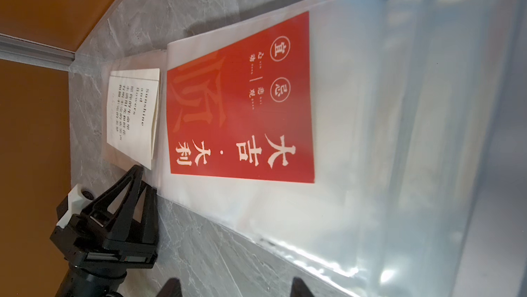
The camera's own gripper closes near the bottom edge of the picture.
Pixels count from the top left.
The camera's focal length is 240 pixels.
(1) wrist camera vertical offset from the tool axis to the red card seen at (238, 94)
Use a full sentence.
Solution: According to the wrist camera, the red card seen at (238, 94) sits relative to the claw's center line at 4.8 centimeters up.
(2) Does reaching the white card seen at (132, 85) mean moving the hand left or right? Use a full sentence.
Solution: In the photo, the white card seen at (132, 85) is found to the left of the gripper.
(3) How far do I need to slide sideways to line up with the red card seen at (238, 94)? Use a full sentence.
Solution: In the left-right direction, the red card seen at (238, 94) is displaced from the claw by 0.1 centimeters right.
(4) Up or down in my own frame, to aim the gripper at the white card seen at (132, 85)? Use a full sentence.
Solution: For pointing at the white card seen at (132, 85), the required vertical shift in the gripper's own frame is up.
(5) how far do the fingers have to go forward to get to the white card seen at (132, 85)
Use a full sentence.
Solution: In the pointing direction, the distance still to close between the jaws and the white card seen at (132, 85) is 25.8 centimeters.
